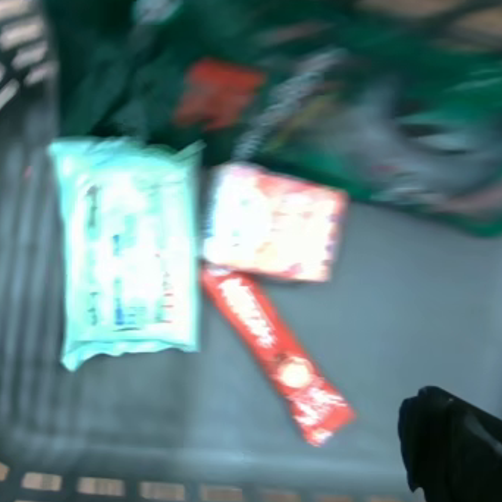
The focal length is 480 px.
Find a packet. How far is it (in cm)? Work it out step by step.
Pixel: (126, 181)
Edge pixels: (125, 140), (137, 351)
Apparent span = sqrt((137 - 125)**2 + (351 - 140)**2) = 211 px
Real span ~ 11.5 cm
Depth = focal length * real span / apparent span = 480 * 11.5 / 211 = 26.2 cm
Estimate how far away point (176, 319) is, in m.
0.262
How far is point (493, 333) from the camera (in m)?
0.318
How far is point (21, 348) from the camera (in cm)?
27.7
